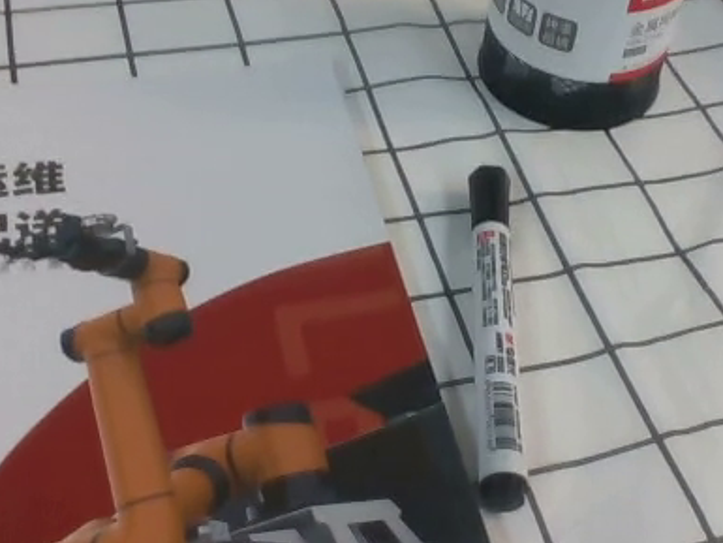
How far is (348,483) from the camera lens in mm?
357

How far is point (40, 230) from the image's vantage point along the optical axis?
0.421 meters

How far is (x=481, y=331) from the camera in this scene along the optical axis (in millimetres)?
389

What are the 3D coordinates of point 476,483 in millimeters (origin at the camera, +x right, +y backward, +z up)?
(37, -363, -68)

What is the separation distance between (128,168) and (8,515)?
153 millimetres

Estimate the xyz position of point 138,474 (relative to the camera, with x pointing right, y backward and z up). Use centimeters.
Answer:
(-6.8, -35.5, -6.2)

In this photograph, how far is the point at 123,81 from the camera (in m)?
0.486

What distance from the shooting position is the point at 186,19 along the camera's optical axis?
1.710 feet

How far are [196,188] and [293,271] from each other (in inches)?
2.25

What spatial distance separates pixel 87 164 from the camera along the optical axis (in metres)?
0.447

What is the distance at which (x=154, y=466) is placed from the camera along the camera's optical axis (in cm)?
35.7

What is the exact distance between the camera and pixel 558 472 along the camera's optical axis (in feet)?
1.204

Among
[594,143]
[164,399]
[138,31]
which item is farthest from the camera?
[138,31]

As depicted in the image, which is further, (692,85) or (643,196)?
(692,85)

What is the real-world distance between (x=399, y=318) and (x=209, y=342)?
0.216ft

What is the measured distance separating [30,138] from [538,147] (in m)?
0.204

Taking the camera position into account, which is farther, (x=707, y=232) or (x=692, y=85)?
(x=692, y=85)

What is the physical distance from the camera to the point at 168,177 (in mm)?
445

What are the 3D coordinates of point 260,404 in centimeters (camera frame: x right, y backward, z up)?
(-3.3, -37.5, -4.3)

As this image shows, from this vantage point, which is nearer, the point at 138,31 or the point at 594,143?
the point at 594,143

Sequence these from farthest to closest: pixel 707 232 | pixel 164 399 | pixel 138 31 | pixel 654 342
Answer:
pixel 138 31, pixel 707 232, pixel 654 342, pixel 164 399

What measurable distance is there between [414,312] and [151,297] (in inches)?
3.62

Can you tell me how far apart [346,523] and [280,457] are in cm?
3.1
